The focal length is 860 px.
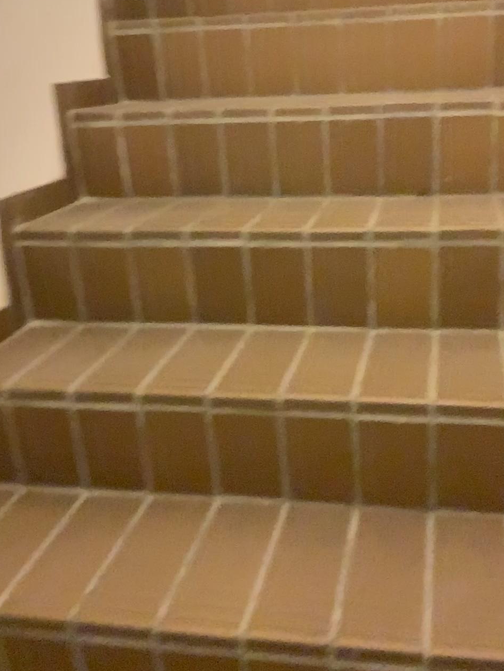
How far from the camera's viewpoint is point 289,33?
1919 mm

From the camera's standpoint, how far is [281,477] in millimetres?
1276

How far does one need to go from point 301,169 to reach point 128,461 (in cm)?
68

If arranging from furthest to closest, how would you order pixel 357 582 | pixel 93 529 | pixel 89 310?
pixel 89 310 → pixel 93 529 → pixel 357 582

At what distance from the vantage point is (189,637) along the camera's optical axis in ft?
3.44

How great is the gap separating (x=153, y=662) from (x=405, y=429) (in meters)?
0.44

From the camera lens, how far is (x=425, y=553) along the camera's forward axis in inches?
45.9

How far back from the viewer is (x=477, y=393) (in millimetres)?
1209

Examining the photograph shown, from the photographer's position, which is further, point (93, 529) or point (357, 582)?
point (93, 529)

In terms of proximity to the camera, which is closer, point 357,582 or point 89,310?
point 357,582

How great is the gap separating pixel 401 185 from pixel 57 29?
0.79 m

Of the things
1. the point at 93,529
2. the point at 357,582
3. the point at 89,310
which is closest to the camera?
the point at 357,582

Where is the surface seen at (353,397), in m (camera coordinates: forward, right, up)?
(1.21, 0.14, -0.09)

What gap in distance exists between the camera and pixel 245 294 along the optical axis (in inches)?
58.4

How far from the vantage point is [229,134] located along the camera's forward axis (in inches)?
65.9

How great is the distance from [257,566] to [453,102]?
93 centimetres

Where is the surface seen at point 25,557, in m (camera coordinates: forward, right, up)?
(1.21, -0.31, -0.30)

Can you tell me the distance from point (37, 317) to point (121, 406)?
391 mm

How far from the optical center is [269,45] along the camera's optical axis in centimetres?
190

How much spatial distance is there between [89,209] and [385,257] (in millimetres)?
595

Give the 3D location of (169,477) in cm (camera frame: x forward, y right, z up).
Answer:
(131, -12, -21)

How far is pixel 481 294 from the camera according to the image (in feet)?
4.58
